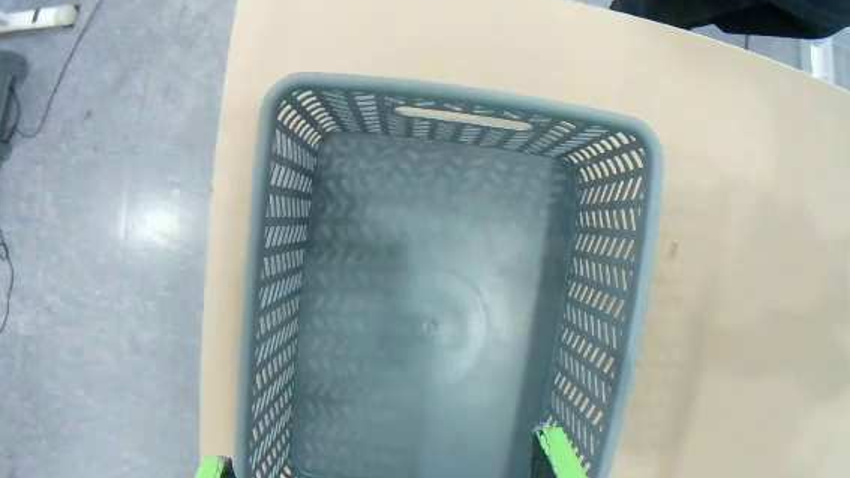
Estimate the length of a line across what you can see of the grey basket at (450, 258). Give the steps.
Real span ≈ 21.9 cm
Edge pixels: (247, 318), (632, 360)
Span in the image = √((632 − 247)² + (360 − 318)²) = 387 px
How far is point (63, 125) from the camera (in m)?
1.26
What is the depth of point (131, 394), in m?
1.35
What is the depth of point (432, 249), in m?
0.40
